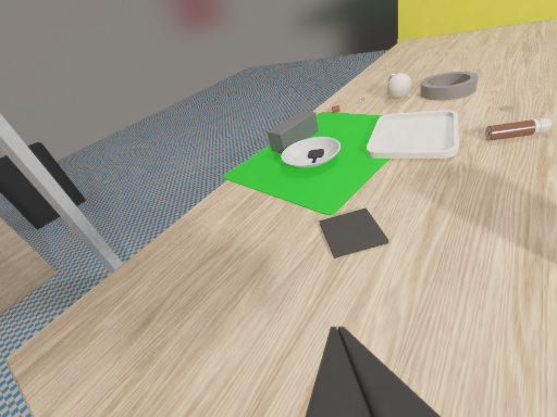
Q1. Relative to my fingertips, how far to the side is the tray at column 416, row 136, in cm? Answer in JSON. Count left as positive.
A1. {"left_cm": -18.4}

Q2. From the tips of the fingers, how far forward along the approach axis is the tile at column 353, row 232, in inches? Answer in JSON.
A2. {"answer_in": 6.9}

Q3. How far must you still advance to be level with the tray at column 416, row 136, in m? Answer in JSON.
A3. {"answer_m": 0.343}

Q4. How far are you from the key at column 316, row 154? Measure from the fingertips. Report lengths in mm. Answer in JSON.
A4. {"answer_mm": 368}

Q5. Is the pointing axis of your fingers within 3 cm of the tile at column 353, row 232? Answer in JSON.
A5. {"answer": false}

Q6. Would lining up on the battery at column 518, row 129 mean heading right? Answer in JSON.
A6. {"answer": true}

